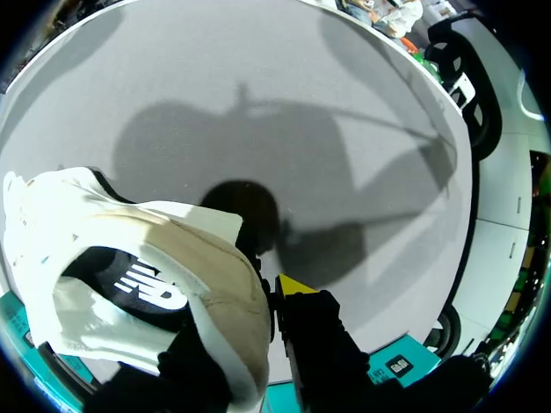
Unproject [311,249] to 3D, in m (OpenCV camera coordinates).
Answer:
(0.037, 0.045, 0.186)

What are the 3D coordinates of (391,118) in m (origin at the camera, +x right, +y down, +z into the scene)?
(0.163, -0.123, 0.202)

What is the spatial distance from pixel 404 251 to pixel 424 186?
0.114m

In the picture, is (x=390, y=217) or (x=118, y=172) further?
(x=390, y=217)

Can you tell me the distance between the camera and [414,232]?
23.7cm

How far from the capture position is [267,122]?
0.525ft

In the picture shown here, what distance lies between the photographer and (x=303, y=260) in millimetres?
185

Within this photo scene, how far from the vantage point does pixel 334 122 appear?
0.585 feet

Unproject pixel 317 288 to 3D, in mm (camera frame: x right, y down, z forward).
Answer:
(49, 94, 194)

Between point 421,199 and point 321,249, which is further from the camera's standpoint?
point 421,199

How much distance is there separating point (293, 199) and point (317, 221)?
0.035m

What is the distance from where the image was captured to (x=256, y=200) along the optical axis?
0.542 feet

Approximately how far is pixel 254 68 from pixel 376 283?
310mm

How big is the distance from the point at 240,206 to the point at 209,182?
1.37 inches

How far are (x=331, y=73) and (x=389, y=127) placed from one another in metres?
0.106

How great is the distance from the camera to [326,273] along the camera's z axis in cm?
19.5

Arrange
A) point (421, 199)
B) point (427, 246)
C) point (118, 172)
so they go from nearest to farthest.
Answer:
point (118, 172)
point (421, 199)
point (427, 246)

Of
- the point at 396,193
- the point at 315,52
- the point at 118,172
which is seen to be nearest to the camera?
the point at 118,172

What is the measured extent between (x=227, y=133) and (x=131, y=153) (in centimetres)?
9.4

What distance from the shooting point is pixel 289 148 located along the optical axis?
0.168m

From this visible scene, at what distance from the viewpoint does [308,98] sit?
168 mm

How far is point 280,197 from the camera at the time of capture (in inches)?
6.73

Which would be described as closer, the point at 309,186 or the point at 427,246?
the point at 309,186
